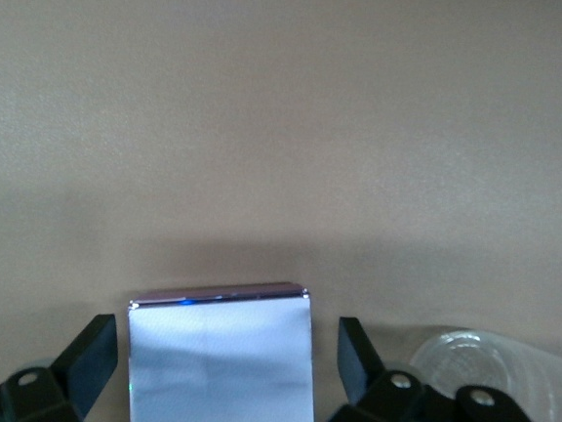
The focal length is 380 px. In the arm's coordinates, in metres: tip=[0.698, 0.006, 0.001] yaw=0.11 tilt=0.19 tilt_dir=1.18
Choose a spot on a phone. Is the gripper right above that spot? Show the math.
Phone: at (221, 358)
Spot straight below the gripper: (231, 326)
Gap right in the image ≈ -0.004 m
Gap up in the image ≈ -0.009 m
Image right, in the arm's axes = (cos(yaw), sin(yaw)) = (cos(0.11), sin(0.11)) = (0.994, 0.110)
Image up, in the arm's axes = (-sin(yaw), cos(yaw)) = (-0.110, 0.994)
Move = gap right × image right + gap up × image up = -0.004 × (0.994, 0.110) + (-0.009) × (-0.110, 0.994) = (-0.003, -0.009) m
New position = tip + move = (0.698, 0.006) + (-0.003, -0.009) = (0.695, -0.003) m
Length of the move = √((-0.003)² + (-0.009)²) = 0.009 m
Lined up (within 0.02 m)? 0.009 < 0.02, so yes
